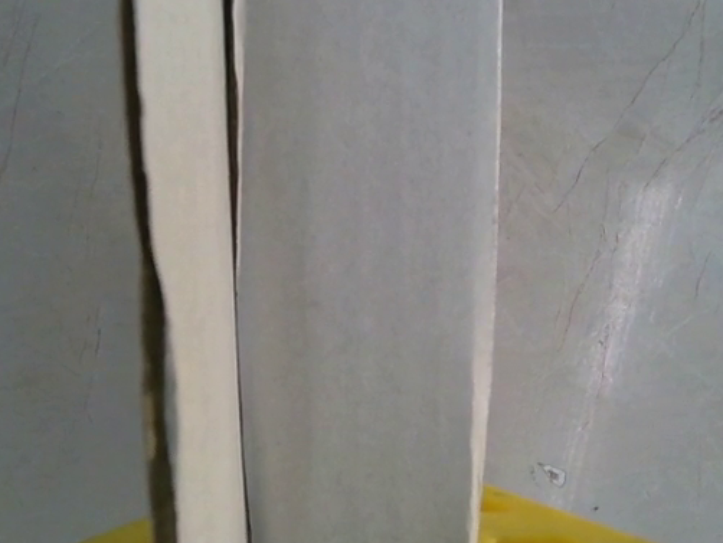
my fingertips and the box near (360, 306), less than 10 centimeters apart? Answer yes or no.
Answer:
Yes
